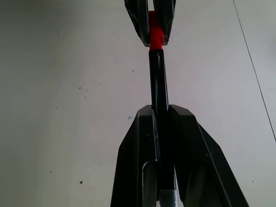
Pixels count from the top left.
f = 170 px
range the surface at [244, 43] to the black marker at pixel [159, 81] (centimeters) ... 27.7
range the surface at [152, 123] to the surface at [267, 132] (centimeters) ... 23.4
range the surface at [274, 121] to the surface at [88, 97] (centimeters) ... 24.5
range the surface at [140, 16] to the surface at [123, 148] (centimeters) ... 7.9
